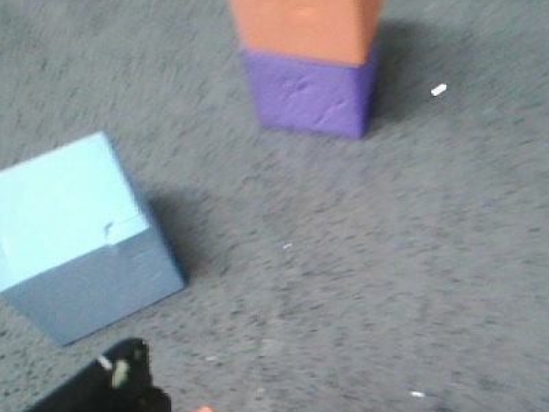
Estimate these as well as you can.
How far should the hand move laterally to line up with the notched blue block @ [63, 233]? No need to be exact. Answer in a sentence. The side offset from the fingertips to the notched blue block @ [63, 233] works out to 13 centimetres left.
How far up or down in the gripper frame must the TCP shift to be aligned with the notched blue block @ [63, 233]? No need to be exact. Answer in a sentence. The up/down move of the end effector in its own frame that lines it up with the notched blue block @ [63, 233] is 4 centimetres down.
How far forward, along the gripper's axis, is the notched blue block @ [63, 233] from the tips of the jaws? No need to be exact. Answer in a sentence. Depth-wise, along the approach, the notched blue block @ [63, 233] lies in front of the fingers by 16 centimetres.
